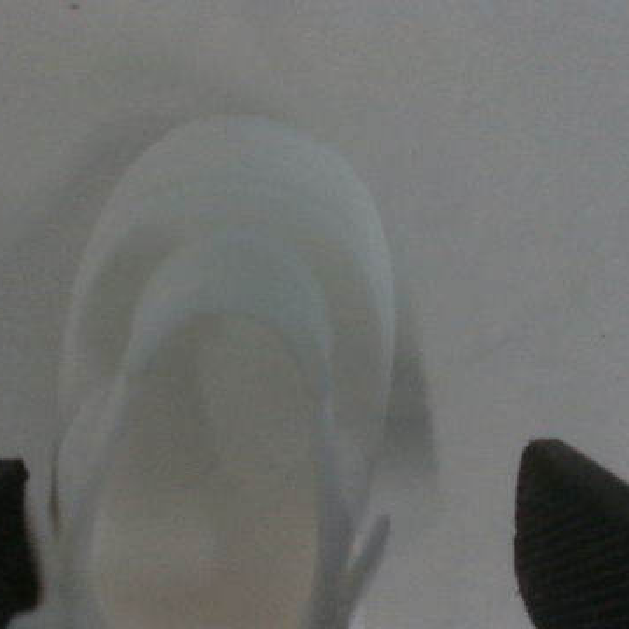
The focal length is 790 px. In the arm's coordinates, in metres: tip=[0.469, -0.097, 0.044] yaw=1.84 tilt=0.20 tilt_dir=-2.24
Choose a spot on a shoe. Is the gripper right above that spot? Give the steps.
Shoe: pixel (228, 402)
Going straight down, the gripper lands at: (296, 460)
Offset right in the image ≈ -0.012 m
Offset up in the image ≈ 0.010 m
Image right, in the arm's axes = (cos(yaw), sin(yaw)) = (cos(1.84), sin(1.84)) = (-0.266, 0.964)
Image up, in the arm's axes = (-sin(yaw), cos(yaw)) = (-0.964, -0.266)
Move = offset right × image right + offset up × image up = -0.012 × (-0.266, 0.964) + 0.010 × (-0.964, -0.266) = (-0.006, -0.014) m
Goal = tip + move = (0.469, -0.097) + (-0.006, -0.014) = (0.463, -0.111) m
Distance to move = √((-0.006)² + (-0.014)²) = 0.015 m
Lined up (within 0.02 m)? 0.015 < 0.02, so yes
